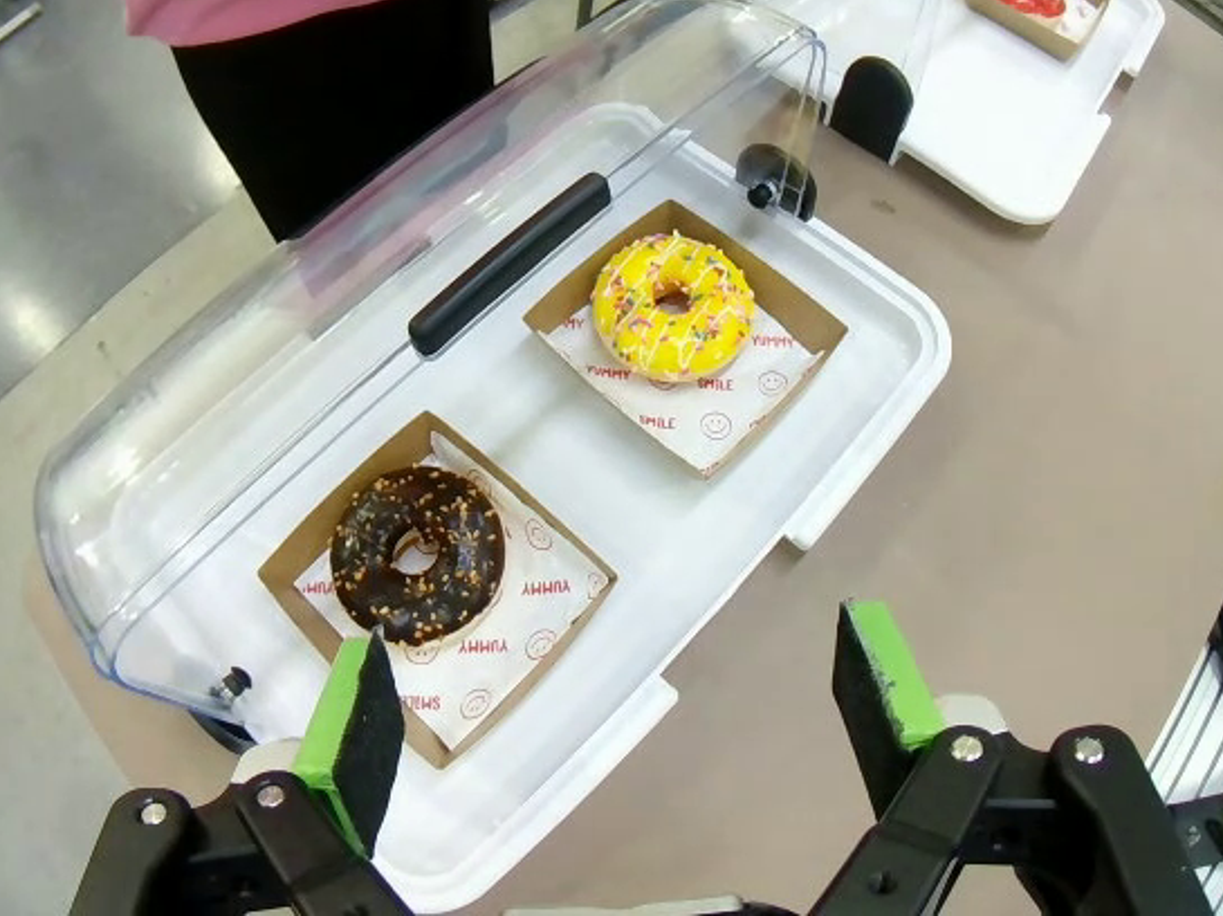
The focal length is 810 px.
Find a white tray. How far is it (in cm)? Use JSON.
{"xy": [685, 535], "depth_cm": 43.1}
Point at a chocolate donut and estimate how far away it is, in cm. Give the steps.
Pixel: (436, 501)
Opposite edges: (417, 468), (417, 643)
Size in pixels = 643 - 468 = 175 px
Physical size ≈ 9.1 cm
Distance from the camera = focal length * physical size / size in pixels = 810 * 9.1 / 175 = 42.1 cm
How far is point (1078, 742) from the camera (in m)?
0.09
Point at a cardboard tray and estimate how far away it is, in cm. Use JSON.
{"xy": [409, 445], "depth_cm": 43.8}
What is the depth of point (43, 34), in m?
2.17
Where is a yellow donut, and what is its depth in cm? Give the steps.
Pixel: (669, 344)
Opposite edges: (617, 253), (727, 362)
Size in pixels = sqrt((727 - 617)^2 + (362 - 253)^2) = 155 px
Physical size ≈ 9.2 cm
Distance from the camera = focal length * physical size / size in pixels = 810 * 9.2 / 155 = 48.1 cm
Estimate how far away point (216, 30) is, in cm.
56.9
